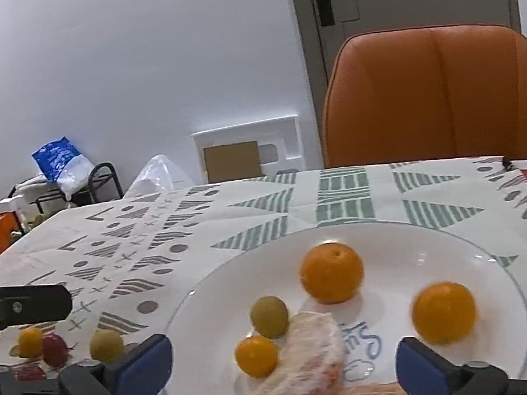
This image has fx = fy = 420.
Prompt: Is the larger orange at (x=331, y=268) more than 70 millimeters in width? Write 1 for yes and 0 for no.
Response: 0

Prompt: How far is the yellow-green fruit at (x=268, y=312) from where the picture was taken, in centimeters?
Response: 26.2 centimeters

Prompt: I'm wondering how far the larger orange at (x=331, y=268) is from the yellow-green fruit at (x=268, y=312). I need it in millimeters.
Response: 50 millimeters

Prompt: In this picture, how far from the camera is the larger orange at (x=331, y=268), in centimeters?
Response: 27.4 centimeters

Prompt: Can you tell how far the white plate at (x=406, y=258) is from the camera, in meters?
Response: 0.282 meters

